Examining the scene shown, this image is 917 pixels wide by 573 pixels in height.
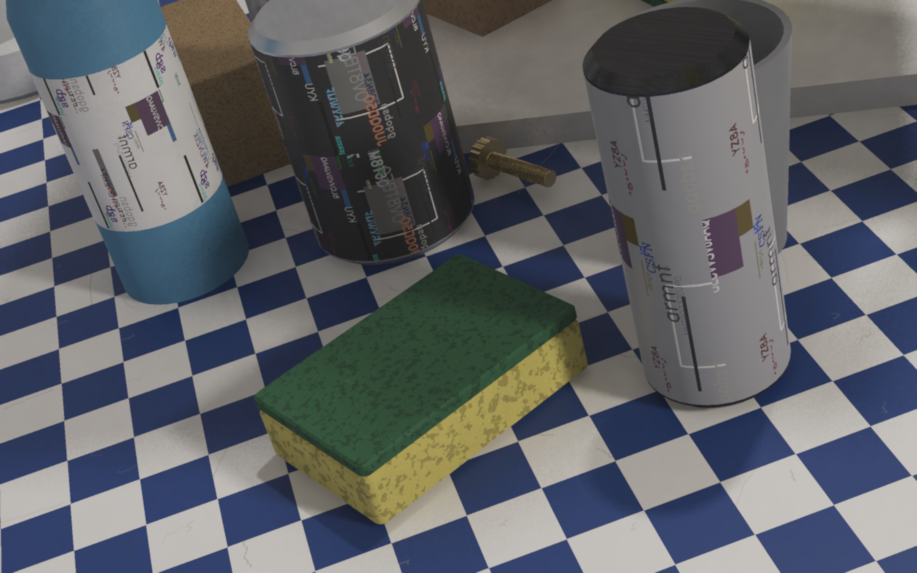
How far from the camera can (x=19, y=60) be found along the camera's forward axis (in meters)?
0.876

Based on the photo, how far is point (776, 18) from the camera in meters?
0.563

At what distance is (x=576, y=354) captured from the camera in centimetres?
55.5

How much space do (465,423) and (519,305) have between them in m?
0.054

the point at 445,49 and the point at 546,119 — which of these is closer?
the point at 546,119

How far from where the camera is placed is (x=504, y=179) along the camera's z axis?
2.264 feet

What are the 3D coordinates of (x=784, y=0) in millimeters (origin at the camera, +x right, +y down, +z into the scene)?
(160, -141, 738)

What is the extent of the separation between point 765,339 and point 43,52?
1.005ft

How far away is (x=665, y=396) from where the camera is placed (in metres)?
0.534

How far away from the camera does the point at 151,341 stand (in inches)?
25.50

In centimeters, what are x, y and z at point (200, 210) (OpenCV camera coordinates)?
(-11.2, -3.3, 65.3)

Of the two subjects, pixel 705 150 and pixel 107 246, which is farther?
pixel 107 246

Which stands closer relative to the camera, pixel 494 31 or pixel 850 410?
pixel 850 410

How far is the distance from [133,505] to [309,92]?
0.177 metres

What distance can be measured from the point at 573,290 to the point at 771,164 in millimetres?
96

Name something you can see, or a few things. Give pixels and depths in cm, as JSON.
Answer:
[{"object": "sponge", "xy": [421, 384], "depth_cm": 53.0}, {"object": "bolt", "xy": [497, 161], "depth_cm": 68.1}]

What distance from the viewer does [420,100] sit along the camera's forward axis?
2.032 ft

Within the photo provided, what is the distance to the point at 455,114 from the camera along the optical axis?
2.359 feet
